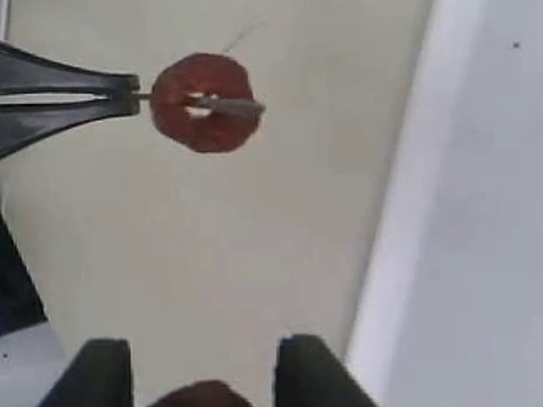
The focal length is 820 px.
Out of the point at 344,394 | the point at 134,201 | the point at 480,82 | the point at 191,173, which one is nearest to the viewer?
the point at 344,394

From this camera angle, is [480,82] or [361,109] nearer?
[480,82]

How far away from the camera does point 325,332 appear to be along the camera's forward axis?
0.401 meters

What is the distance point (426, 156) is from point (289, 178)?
0.112 metres

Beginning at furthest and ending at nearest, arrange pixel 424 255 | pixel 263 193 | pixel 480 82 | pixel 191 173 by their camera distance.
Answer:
pixel 191 173 → pixel 263 193 → pixel 424 255 → pixel 480 82

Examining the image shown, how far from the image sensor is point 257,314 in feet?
1.512

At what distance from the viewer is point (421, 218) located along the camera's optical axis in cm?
34.0

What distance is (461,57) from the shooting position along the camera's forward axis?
322mm

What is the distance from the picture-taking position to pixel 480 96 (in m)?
0.314

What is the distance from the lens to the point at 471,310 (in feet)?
1.035

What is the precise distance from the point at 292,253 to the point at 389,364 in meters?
0.093

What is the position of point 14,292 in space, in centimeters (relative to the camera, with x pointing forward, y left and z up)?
(135.0, 42.7, -14.8)

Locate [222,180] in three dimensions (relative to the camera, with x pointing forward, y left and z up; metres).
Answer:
(0.504, 0.030, 0.014)

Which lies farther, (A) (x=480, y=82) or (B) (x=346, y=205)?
(B) (x=346, y=205)

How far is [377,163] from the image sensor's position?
1.211ft

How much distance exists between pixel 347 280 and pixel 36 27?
693 millimetres

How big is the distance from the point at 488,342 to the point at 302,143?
0.509 ft

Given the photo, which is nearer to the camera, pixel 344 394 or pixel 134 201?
pixel 344 394

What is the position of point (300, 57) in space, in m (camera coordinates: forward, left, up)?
(0.430, -0.015, 0.076)

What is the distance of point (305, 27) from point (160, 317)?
0.252 m

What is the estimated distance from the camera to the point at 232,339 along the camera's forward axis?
0.486 m

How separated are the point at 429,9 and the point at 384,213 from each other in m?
0.086

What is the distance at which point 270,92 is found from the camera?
0.456 metres
